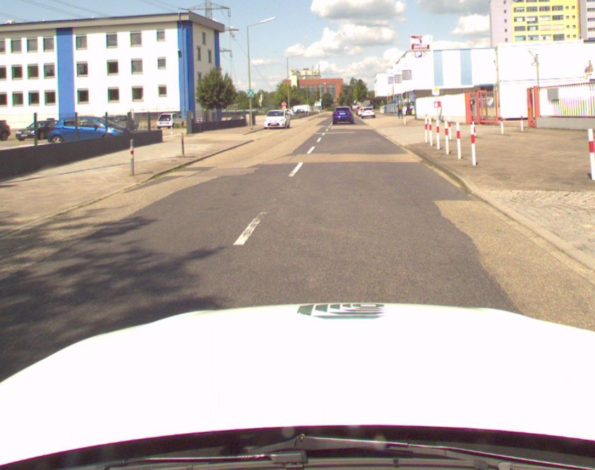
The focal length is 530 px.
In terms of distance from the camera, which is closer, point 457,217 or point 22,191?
point 457,217

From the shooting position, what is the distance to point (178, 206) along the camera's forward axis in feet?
31.4

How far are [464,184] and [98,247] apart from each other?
6.67m

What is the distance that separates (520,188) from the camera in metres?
9.44

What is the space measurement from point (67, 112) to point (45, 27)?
31.7ft

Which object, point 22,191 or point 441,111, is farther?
point 441,111

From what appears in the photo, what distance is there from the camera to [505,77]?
37312 millimetres

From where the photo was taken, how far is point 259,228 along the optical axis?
7.40 metres

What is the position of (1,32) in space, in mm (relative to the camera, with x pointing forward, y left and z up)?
(59012, 33483, 22470)

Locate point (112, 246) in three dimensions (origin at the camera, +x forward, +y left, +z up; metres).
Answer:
(6.96, 2.26, -0.10)

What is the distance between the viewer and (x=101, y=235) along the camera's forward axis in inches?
302

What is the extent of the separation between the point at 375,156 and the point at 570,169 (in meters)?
7.57

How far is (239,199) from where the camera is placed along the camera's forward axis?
998 cm

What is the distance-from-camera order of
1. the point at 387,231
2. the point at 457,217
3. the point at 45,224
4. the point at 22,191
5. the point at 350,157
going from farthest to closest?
the point at 350,157 → the point at 22,191 → the point at 45,224 → the point at 457,217 → the point at 387,231

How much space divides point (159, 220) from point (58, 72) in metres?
59.4

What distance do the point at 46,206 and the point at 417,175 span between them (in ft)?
25.7

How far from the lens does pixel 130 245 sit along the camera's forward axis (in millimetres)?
6900

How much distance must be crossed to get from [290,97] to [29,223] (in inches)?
2784

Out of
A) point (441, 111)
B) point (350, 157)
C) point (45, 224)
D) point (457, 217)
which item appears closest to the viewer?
point (457, 217)

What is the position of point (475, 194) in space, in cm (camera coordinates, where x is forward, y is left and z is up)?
(958, -324, 71)

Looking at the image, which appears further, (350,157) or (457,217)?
(350,157)

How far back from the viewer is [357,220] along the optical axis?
7660 mm

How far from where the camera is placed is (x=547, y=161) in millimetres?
12362
